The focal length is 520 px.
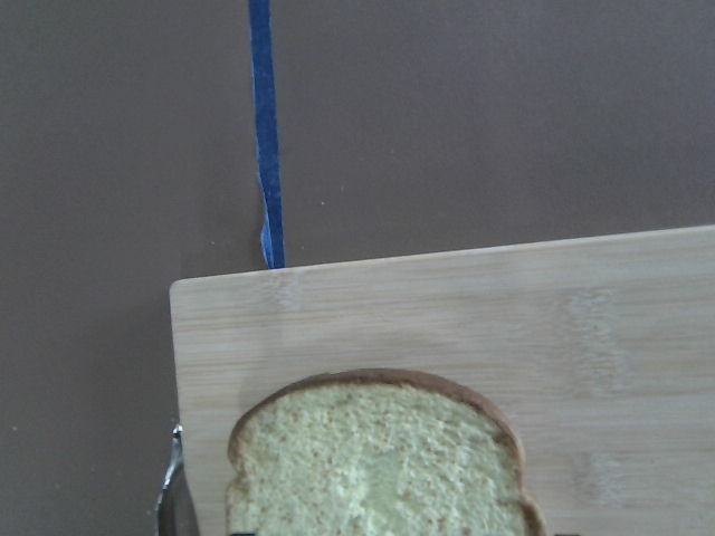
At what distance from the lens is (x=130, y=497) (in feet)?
0.789

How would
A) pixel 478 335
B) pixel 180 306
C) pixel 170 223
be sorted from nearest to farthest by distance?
1. pixel 478 335
2. pixel 180 306
3. pixel 170 223

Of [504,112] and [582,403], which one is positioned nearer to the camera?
[582,403]

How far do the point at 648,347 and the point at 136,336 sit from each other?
21.2 centimetres

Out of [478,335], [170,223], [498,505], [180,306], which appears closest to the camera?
[498,505]

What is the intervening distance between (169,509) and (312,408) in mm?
105

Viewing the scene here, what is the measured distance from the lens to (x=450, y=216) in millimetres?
207

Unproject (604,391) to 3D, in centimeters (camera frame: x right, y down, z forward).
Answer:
(8.6, 4.4, 17.9)

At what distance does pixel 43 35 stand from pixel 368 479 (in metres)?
0.255

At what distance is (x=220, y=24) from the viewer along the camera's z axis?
0.754 ft

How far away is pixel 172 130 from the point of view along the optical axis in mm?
236

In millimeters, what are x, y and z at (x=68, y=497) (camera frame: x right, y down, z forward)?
(-140, 112, 249)

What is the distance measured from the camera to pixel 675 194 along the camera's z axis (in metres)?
0.189

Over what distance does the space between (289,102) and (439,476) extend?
0.525 feet

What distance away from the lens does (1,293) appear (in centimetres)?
25.8

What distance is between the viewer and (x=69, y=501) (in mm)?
249

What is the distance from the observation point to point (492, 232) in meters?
0.204

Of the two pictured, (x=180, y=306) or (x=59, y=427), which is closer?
(x=180, y=306)

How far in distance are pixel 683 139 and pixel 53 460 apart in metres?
0.309

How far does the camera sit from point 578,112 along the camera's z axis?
19.7 cm

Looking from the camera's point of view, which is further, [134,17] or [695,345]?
[134,17]

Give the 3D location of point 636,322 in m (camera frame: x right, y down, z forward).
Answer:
(0.096, 0.019, 0.178)

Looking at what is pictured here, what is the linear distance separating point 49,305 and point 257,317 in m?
0.119
